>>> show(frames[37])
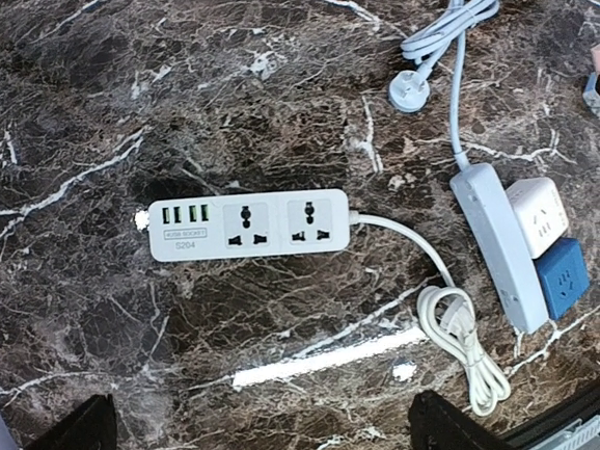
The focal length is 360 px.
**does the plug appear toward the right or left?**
Right.

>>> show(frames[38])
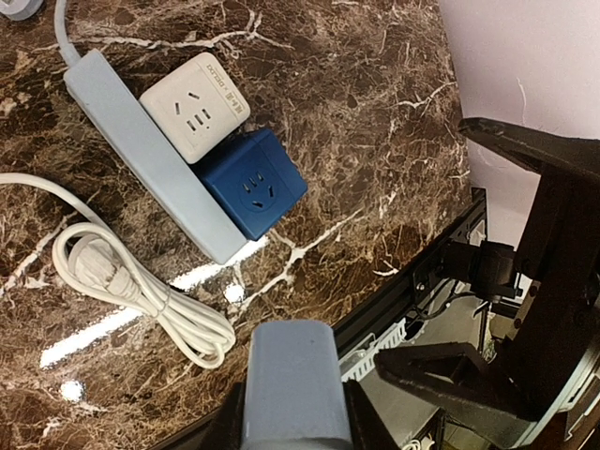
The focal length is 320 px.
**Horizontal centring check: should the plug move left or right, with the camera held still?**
Right.

